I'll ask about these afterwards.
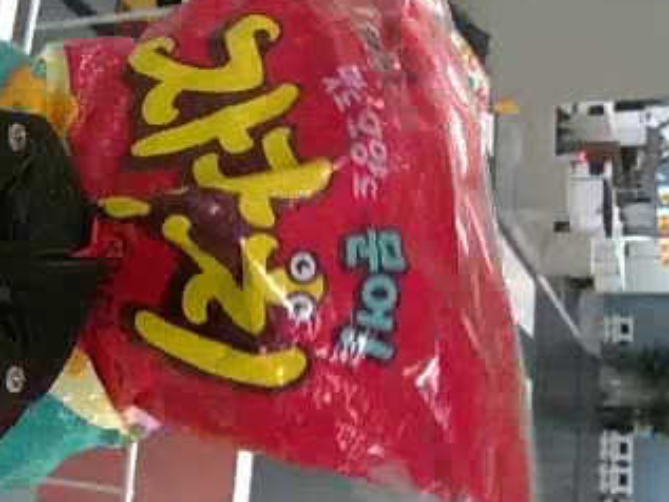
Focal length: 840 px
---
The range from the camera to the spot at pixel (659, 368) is 11.29 m.
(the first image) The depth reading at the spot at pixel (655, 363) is 11.31 m.
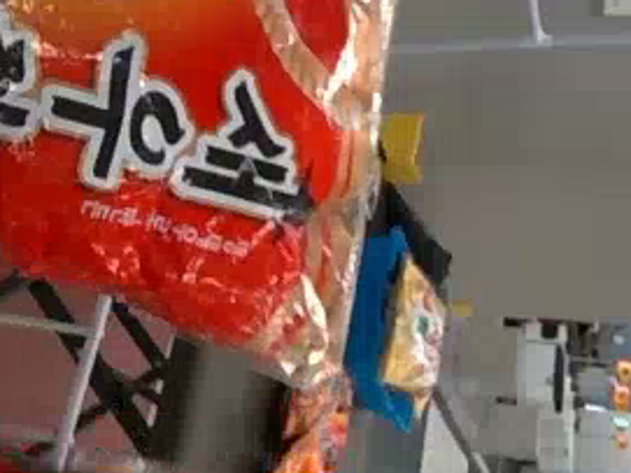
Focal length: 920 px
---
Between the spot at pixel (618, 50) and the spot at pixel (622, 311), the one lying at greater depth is the spot at pixel (622, 311).
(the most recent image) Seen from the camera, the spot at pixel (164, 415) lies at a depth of 0.95 m.
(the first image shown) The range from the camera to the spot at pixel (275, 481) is 2.80 m.
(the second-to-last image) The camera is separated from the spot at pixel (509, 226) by 6.42 m.
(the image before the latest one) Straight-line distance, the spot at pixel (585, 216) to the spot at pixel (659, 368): 4.35 m.
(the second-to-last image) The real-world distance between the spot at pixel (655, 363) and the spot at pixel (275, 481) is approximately 9.73 m.
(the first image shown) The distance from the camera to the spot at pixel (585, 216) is 8.00 m.
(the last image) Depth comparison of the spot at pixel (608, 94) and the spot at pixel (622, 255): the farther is the spot at pixel (622, 255).
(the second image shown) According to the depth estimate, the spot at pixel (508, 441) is 7.64 m from the camera.
